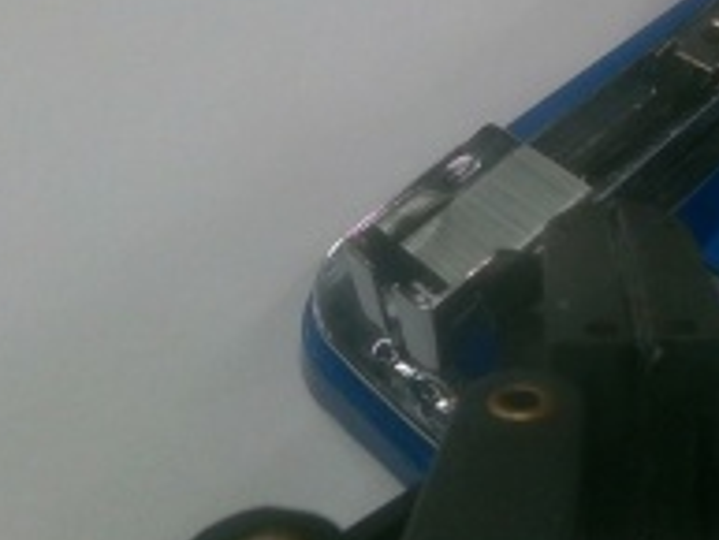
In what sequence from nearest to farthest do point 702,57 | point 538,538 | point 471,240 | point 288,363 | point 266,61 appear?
point 538,538 → point 471,240 → point 702,57 → point 288,363 → point 266,61

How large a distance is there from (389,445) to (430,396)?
0.081 feet

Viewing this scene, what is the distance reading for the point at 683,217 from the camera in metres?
0.117

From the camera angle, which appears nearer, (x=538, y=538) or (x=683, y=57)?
(x=538, y=538)

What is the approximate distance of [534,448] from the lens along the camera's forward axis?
0.207 feet

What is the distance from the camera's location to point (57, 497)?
0.131 meters

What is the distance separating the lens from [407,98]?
0.544 feet

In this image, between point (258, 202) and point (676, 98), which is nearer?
point (676, 98)

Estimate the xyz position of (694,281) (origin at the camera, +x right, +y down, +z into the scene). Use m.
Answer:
(0.034, 0.001, 0.078)

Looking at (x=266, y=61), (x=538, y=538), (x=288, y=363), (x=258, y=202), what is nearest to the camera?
(x=538, y=538)

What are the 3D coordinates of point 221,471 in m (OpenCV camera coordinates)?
(-0.019, 0.029, 0.128)

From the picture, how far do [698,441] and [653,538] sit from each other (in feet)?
0.035

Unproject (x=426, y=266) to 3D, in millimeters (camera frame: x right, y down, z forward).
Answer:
(8, 0, 96)

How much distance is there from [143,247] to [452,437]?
10.2 cm

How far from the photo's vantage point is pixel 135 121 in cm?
17.5

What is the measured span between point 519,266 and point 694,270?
0.018 m

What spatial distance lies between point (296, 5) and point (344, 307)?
0.098 meters

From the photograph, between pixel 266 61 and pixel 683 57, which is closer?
pixel 683 57

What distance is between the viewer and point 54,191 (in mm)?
168

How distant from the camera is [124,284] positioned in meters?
0.152

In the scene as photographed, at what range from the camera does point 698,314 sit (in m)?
0.073

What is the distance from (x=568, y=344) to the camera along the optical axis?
7.2 centimetres
